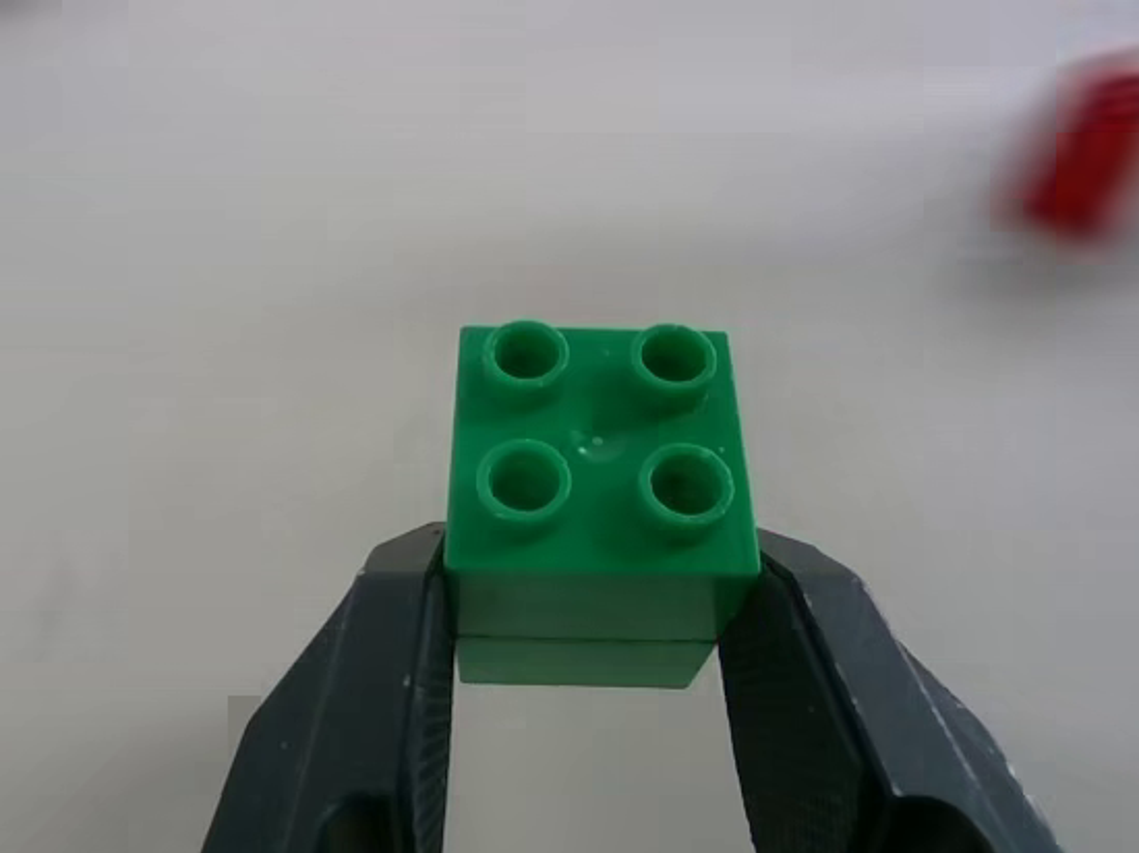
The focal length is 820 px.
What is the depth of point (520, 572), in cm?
8.2
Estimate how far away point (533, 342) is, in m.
0.10
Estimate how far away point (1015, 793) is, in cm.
6.0
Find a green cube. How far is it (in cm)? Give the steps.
Position in the image: (601, 557)
Endpoints: (451, 500), (751, 506)
Size in pixels = √((751 − 451)² + (506 − 500)²) = 300 px
Real size ≈ 3.1 cm
Depth = focal length × real size ÷ size in pixels = 820 × 3.1 ÷ 300 = 8.5 cm
